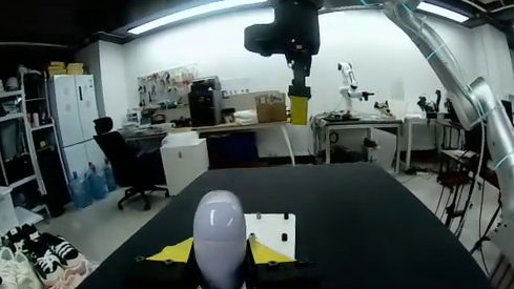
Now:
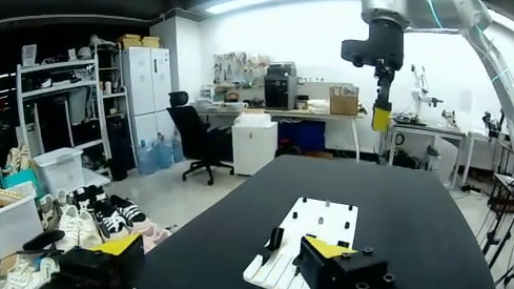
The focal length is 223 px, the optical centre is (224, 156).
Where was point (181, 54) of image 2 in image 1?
[105, 79]
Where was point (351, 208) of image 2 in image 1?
[287, 217]
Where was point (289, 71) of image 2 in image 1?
[213, 86]
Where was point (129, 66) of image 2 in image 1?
[55, 96]
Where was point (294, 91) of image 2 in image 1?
[220, 106]
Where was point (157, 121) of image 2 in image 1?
[86, 151]
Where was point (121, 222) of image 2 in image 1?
[55, 261]
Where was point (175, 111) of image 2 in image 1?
[101, 139]
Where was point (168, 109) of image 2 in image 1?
[95, 137]
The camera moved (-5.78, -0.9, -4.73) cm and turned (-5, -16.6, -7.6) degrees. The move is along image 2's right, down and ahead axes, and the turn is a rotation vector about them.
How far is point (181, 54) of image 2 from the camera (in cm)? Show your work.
Same point in image 1: (105, 79)
Lens distortion: too large to triangulate
Depth ≈ 359.4 cm
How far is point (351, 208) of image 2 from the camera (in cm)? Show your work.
Same point in image 1: (287, 217)
Lens distortion: too large to triangulate
Depth ≈ 45.6 cm
